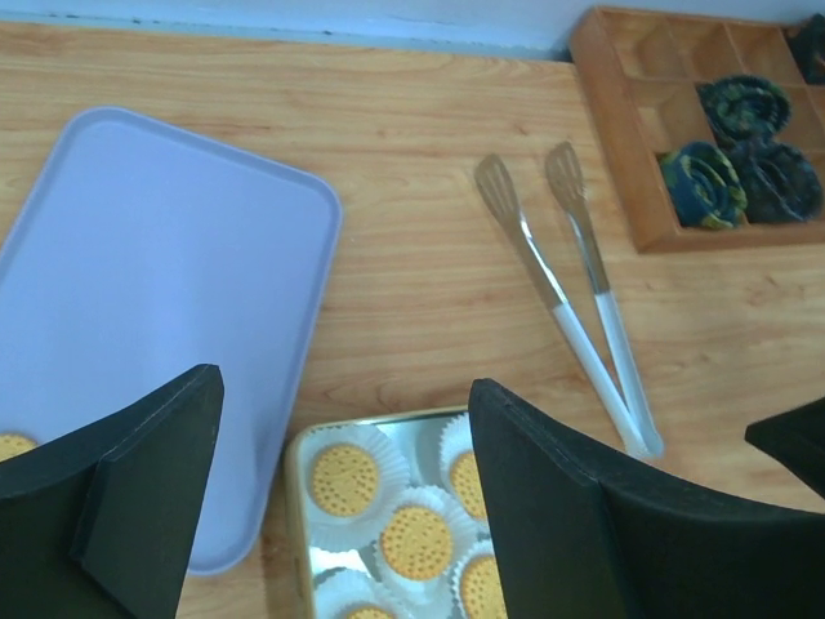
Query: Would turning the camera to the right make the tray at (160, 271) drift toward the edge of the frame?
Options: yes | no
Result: yes
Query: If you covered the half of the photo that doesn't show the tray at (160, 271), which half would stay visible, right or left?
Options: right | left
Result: left
